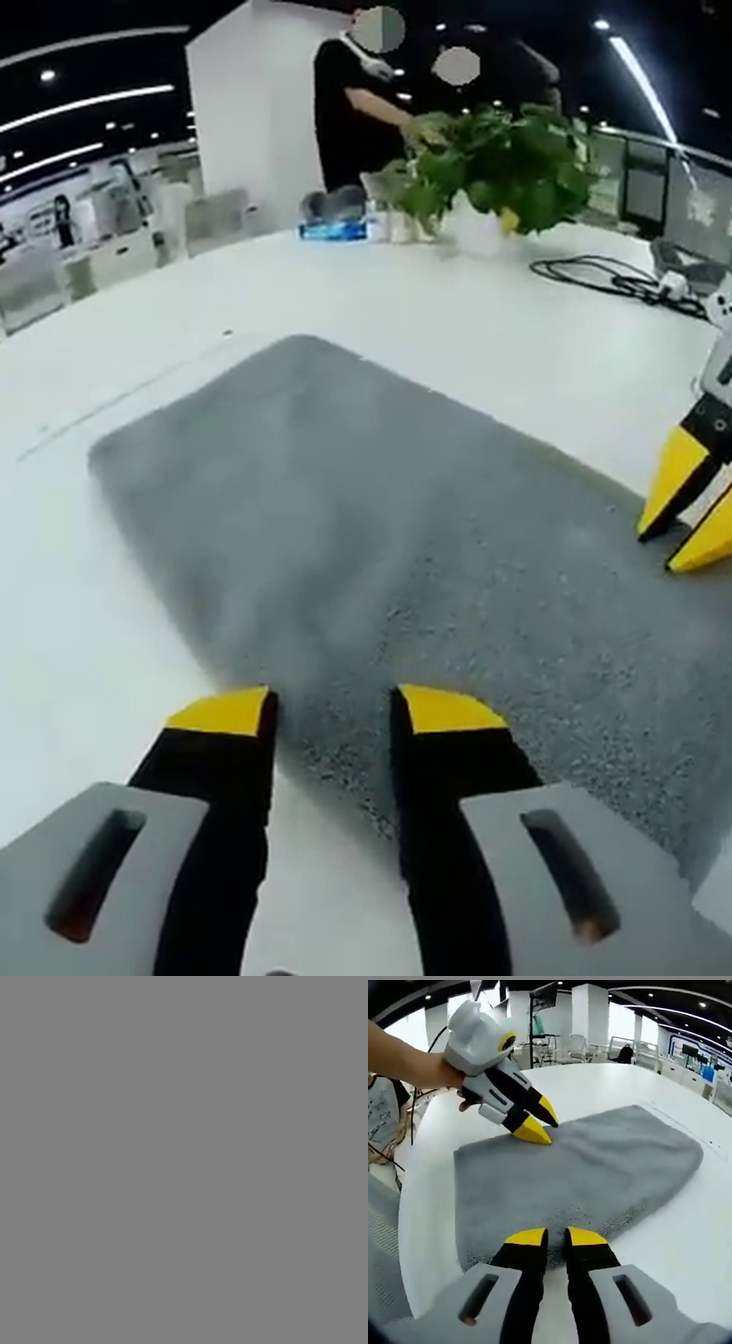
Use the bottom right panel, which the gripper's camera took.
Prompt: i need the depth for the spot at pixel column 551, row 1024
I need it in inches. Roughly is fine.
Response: Around 132 inches.

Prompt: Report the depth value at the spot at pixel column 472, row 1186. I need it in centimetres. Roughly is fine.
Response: Around 17 centimetres.

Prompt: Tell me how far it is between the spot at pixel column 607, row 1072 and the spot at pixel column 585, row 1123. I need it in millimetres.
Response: Around 510 millimetres.

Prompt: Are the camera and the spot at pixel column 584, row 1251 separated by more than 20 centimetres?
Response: No.

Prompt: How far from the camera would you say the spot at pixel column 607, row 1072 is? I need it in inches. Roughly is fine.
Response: Around 24 inches.

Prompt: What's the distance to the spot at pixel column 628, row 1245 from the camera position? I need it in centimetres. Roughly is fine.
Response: Around 13 centimetres.

